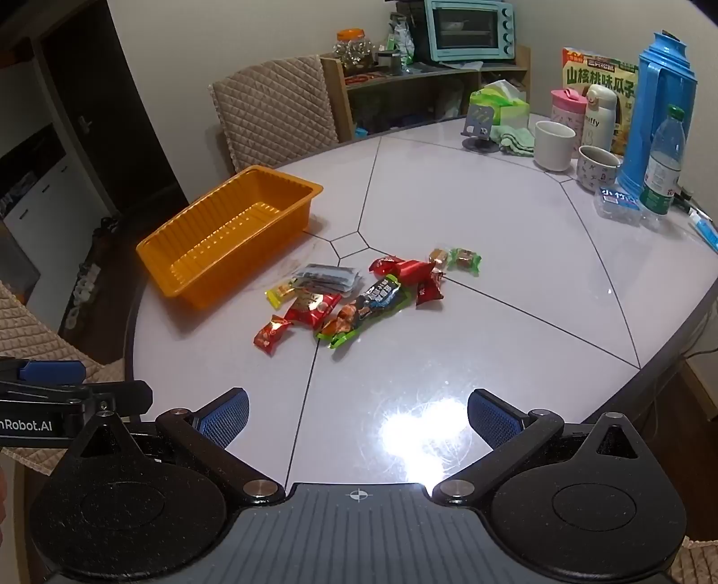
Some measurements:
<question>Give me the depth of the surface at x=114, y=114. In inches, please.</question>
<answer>It's 76.3 inches away.</answer>
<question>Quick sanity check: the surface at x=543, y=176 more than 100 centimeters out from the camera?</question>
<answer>No</answer>
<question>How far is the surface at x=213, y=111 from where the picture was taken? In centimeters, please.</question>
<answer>Its depth is about 119.2 centimeters.</answer>
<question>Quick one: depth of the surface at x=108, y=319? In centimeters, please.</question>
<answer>Estimated at 165.3 centimeters.</answer>
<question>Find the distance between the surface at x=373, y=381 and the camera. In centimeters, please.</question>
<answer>34.3 centimeters from the camera.</answer>
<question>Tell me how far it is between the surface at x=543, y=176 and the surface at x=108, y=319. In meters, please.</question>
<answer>Around 2.221 meters, point to point.</answer>
